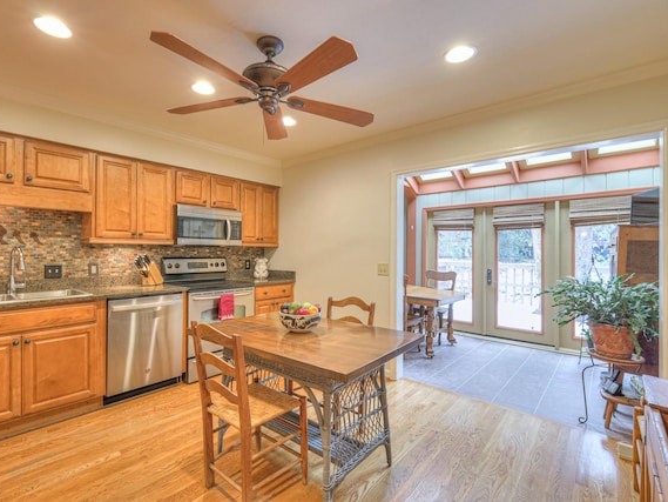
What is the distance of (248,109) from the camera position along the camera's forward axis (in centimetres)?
286

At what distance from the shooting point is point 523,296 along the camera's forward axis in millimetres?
4915

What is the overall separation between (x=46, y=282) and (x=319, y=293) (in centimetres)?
261

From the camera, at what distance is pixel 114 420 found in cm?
253

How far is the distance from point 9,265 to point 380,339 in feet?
9.88

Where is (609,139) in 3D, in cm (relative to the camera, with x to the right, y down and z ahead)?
(187, -76, 240)

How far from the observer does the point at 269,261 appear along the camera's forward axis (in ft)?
15.4

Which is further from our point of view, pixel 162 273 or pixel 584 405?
pixel 162 273

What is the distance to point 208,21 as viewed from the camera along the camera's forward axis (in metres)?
1.76

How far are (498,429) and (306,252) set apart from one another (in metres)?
2.61

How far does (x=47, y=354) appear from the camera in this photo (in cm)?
240

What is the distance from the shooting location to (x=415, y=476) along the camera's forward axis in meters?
1.98

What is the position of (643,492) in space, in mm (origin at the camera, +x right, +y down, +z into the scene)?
(1265, 985, 1455)

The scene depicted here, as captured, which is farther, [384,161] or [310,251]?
[310,251]

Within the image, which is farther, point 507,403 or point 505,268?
point 505,268

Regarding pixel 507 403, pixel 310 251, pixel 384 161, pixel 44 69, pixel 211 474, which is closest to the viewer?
pixel 211 474

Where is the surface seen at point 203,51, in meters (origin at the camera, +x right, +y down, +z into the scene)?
(-0.78, -1.19, 2.03)

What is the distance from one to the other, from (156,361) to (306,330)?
1.77 meters

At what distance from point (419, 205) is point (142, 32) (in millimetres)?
4617

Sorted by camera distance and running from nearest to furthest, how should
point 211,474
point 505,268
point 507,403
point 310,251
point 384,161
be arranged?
point 211,474 → point 507,403 → point 384,161 → point 310,251 → point 505,268

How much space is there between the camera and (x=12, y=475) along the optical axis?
1888mm

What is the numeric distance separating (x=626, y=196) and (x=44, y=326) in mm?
5857

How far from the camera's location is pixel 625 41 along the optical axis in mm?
1989
